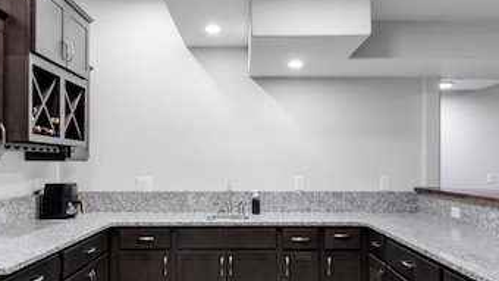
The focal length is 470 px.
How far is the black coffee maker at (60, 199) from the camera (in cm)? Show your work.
Opposite edges: (38, 202), (81, 202)
Real size: about 33.1 cm
Size in the image = 81 - 38 = 43 px
Depth = focal length * real size / size in the image = 470 * 33.1 / 43 = 361.8 cm
